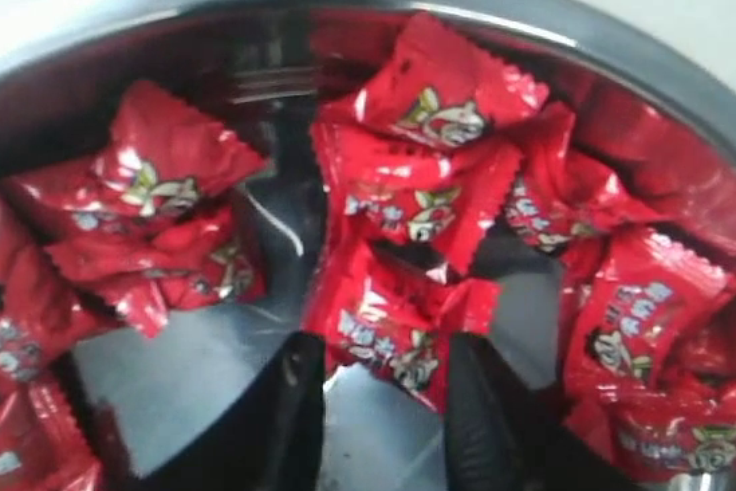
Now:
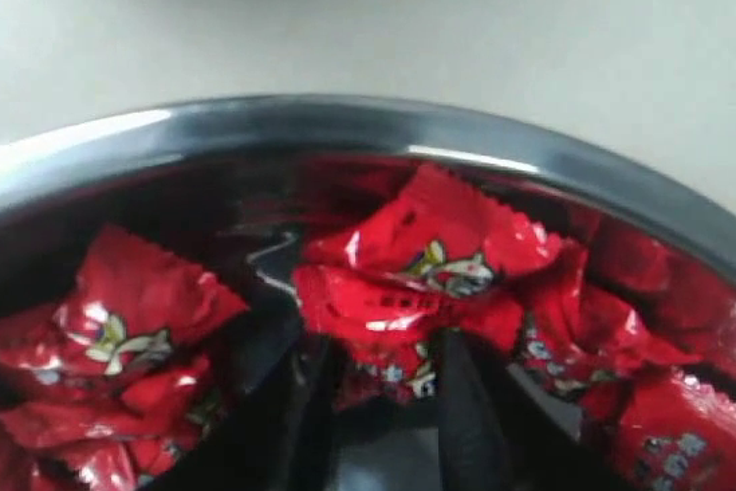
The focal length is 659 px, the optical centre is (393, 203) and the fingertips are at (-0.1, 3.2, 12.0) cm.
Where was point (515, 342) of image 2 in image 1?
[505, 197]
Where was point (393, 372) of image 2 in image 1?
[393, 212]
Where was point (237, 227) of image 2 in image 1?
[255, 92]
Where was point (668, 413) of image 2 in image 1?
[639, 265]
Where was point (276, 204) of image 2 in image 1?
[291, 69]
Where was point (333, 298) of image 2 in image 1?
[343, 149]
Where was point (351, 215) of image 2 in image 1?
[360, 77]
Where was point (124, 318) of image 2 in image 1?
[155, 165]
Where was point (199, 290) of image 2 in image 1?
[221, 145]
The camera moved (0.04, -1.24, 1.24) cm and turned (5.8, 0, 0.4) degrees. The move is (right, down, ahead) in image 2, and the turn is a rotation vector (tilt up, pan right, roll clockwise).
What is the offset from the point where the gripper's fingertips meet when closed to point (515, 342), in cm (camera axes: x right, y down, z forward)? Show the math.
Match in image 1: (505, 197)
Lens distortion: small
Corrected for the turn = (505, 197) rotated by (-5.8, 0, -0.4) degrees = (506, 263)
Disparity in y = 263 - 342 = -79 px
Pixels from centre = 263 - 203 = 60 px
Depth = (focal length × move down - pixels from centre × move ahead) / disparity = (659 × (-1.24) - 60 × 1.24) / (-79) = (-817.16 - 74.4) / (-79) = -891.56 / (-79) = 11.3 cm
Right of the camera = (x - centre x) × depth / focal length = (515 - 393) × 11.3 / 659 = 2.1 cm
Down from the camera = (y - centre y) × depth / focal length = (342 - 203) × 11.3 / 659 = 2.4 cm
From the fingertips = (right, down, depth) - fingertips = (2.1, 2.4, 11.3) - (-0.1, 3.2, 12.0) = (2.2, -0.8, -0.7) cm
Would the fingertips close on that exact spot? maybe
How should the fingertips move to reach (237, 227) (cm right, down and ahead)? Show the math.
Match in image 1: (255, 92)
Lens distortion: small
Corrected for the turn = (255, 92) rotated by (-5.8, 0, -0.4) degrees = (256, 161)
Disparity in y = 161 - 227 = -66 px
Pixels from centre = 161 - 203 = -42 px
Depth = (focal length × move down - pixels from centre × move ahead) / disparity = (659 × (-1.24) - (-42) × 1.24) / (-66) = (-817.16 - (-52.08)) / (-66) = -765.08 / (-66) = 11.6 cm
Right of the camera = (x - centre x) × depth / focal length = (237 - 393) × 11.6 / 659 = -2.7 cm
Down from the camera = (y - centre y) × depth / focal length = (227 - 203) × 11.6 / 659 = 0.4 cm
From the fingertips = (right, down, depth) - fingertips = (-2.7, 0.4, 11.6) - (-0.1, 3.2, 12.0) = (-2.6, -2.8, -0.4) cm
Would the fingertips close on that exact spot? no
